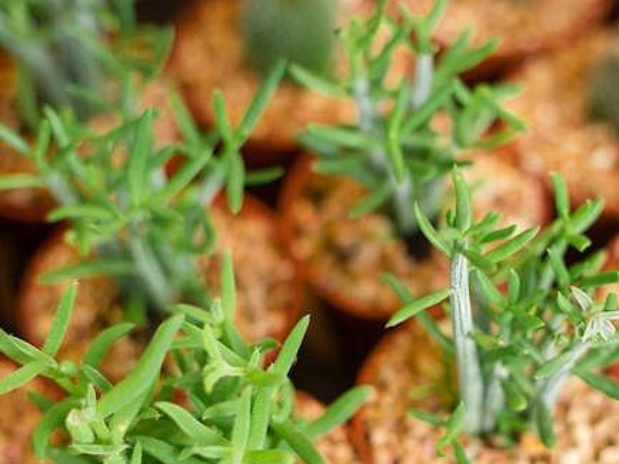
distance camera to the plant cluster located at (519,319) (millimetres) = 290
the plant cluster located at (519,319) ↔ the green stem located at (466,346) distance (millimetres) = 18
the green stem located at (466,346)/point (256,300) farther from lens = point (256,300)
